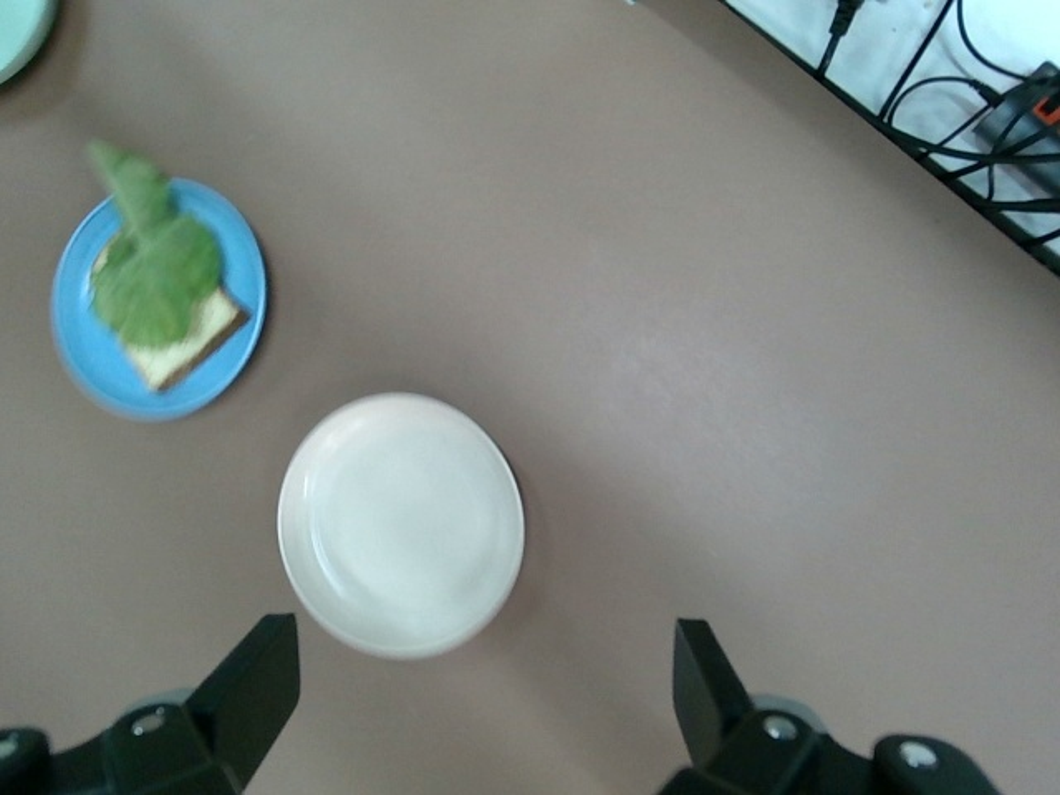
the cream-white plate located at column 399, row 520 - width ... 196 mm
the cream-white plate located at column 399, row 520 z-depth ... 509 mm
